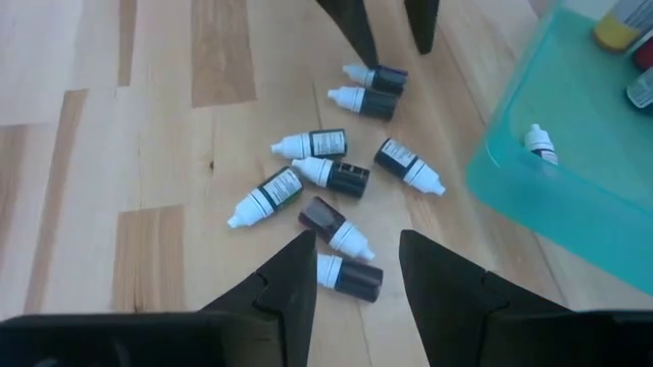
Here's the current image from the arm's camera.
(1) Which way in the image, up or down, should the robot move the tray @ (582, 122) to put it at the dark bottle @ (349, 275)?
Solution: down
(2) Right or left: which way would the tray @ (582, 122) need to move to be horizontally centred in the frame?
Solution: left
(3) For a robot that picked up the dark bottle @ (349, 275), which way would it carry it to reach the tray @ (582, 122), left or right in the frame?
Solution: right
